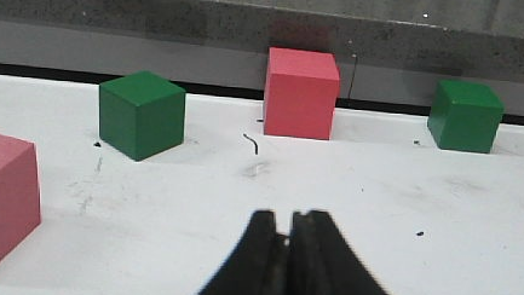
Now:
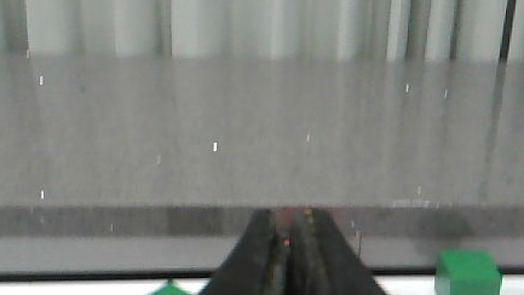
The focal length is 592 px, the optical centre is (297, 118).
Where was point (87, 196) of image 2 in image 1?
out of view
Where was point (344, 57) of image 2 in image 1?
out of view
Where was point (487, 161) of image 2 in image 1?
[497, 4]
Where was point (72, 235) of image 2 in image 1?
[38, 17]
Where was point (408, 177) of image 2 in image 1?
[413, 6]
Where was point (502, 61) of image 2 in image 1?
out of view
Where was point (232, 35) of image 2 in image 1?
out of view
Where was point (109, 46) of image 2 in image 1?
out of view
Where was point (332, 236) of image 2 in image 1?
on the gripper
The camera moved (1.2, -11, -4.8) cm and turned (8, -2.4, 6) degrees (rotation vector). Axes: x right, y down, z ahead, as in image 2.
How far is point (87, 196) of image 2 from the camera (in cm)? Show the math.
In image 1: out of view, so can't triangulate
Depth ≈ 60.8 cm
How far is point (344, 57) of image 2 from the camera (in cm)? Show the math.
In image 1: out of view, so can't triangulate
Depth ≈ 120.5 cm
